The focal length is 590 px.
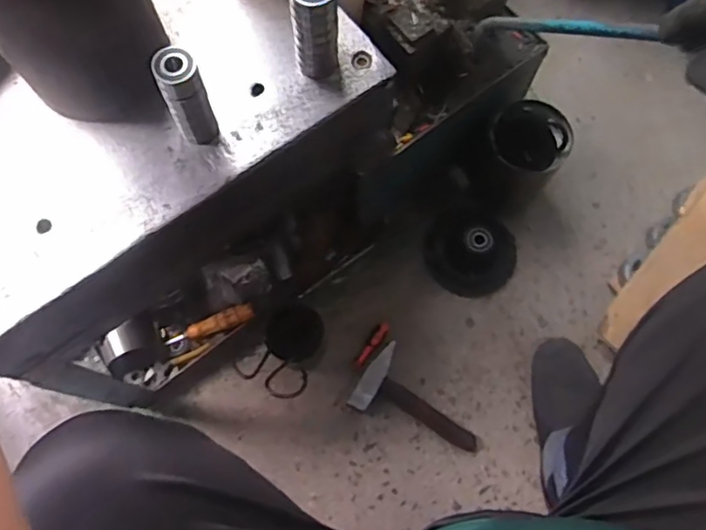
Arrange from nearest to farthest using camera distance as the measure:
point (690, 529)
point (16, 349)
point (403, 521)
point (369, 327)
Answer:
point (690, 529) → point (16, 349) → point (403, 521) → point (369, 327)

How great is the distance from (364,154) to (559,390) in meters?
0.460

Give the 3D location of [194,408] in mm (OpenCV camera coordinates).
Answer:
(-243, 221, 903)

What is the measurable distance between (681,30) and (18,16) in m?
0.434

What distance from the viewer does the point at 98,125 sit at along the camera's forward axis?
1.785 ft

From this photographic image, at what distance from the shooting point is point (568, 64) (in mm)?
1106

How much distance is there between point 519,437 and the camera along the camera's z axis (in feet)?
2.939

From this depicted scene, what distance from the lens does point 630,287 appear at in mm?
937

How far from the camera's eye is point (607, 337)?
91.6 cm

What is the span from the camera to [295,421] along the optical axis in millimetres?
894

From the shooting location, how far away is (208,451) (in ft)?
1.635

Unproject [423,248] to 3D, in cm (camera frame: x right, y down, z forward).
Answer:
(11.6, -2.7, 97.1)

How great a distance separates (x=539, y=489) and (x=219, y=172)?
66.7 cm

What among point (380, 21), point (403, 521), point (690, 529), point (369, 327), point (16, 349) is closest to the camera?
point (690, 529)

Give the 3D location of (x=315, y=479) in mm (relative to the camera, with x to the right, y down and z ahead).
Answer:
(-56, 315, 863)

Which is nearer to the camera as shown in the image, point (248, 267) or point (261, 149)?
point (261, 149)

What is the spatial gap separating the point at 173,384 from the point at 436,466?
42.0cm

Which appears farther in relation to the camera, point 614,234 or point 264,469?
point 614,234

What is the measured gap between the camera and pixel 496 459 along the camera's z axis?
88.9 centimetres

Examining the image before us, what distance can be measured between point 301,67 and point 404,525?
655mm

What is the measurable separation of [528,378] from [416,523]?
0.913 ft

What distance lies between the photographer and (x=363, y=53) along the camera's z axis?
1.870 ft
